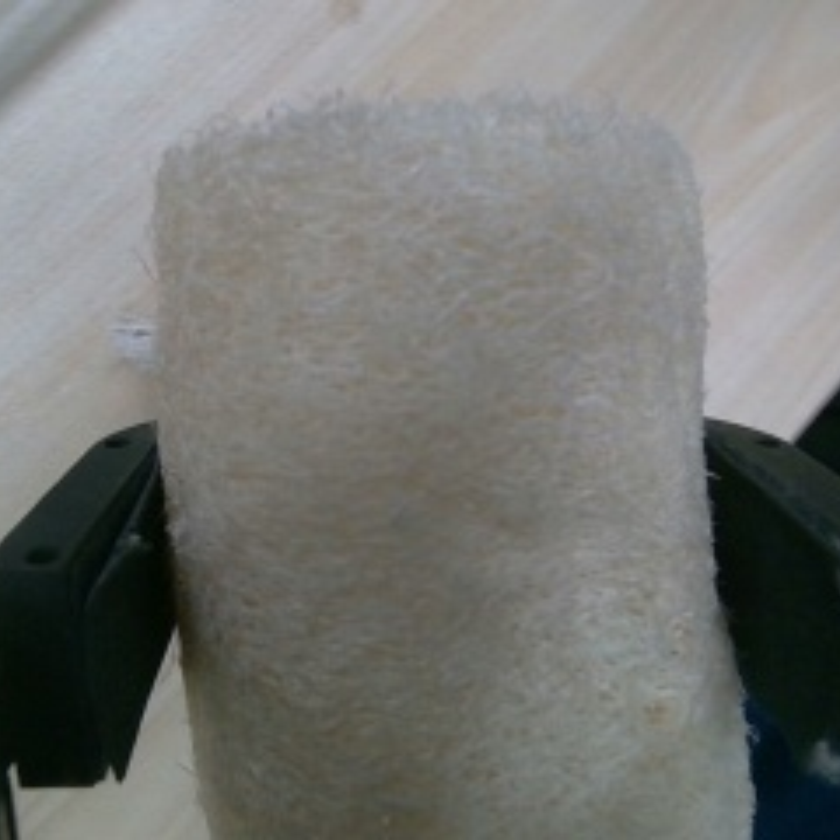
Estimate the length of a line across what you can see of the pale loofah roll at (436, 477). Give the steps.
Physical span ≈ 5.3 cm
Opposite edges: (169, 501), (699, 454)
Span in the image = √((699 - 169)² + (501 - 454)²) = 532 px
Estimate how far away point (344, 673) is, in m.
0.070
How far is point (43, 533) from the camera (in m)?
0.071
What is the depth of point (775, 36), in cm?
17.9
